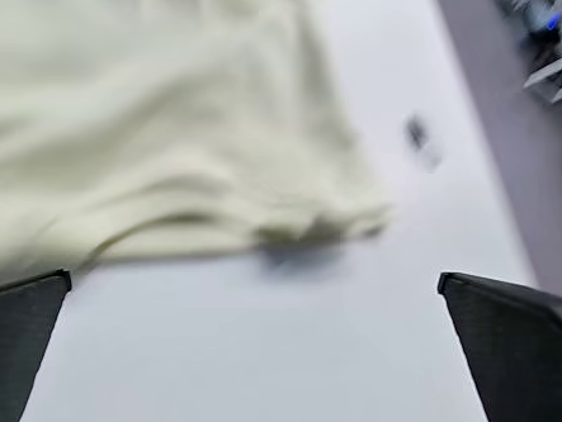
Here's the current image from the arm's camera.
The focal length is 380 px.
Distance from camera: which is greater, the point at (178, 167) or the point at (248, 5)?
It would be the point at (248, 5).
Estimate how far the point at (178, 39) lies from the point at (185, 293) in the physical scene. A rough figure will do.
Straight line: 16 cm.
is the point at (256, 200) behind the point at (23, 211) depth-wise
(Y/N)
Y
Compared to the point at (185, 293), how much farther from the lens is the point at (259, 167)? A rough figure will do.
Estimated 7 cm.
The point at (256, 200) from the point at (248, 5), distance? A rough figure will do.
My estimate is 17 cm.
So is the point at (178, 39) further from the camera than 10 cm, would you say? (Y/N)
Y
